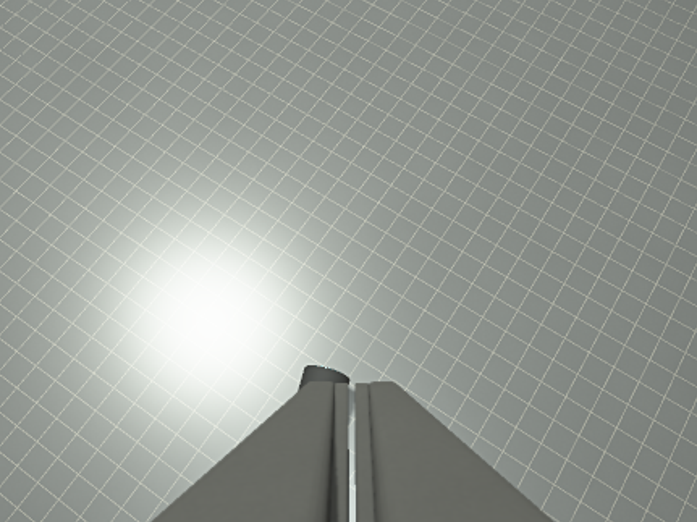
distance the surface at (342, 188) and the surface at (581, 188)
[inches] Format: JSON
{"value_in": 3.3}
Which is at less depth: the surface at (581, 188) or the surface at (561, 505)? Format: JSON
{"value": "surface at (561, 505)"}
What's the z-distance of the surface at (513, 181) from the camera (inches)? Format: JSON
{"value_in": 9.2}
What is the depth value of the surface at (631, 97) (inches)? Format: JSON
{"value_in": 9.8}
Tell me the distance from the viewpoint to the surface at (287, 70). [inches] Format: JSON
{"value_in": 9.9}
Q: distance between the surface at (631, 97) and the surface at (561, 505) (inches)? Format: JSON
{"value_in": 5.9}
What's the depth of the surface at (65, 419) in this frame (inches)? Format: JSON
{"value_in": 7.8}
